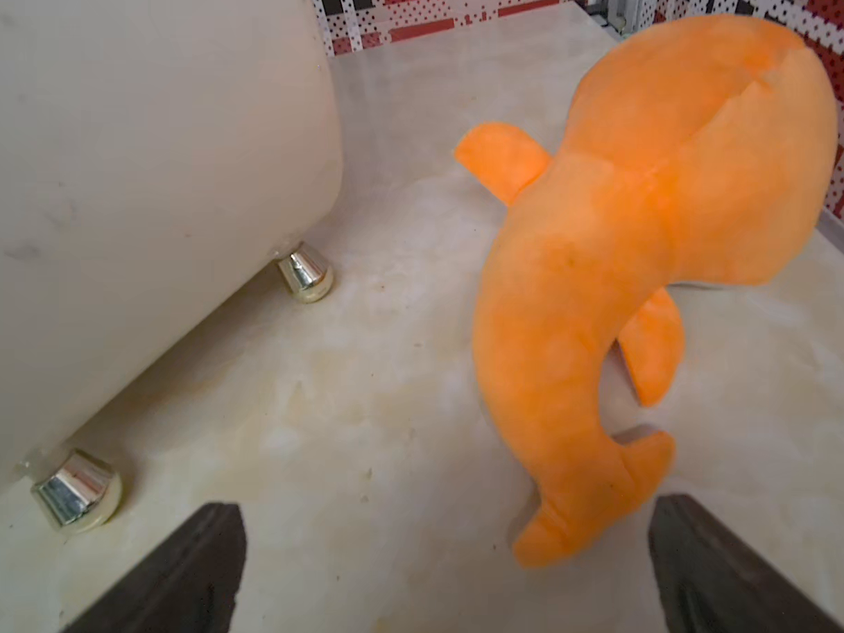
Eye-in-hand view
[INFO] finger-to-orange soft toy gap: 14 centimeters.
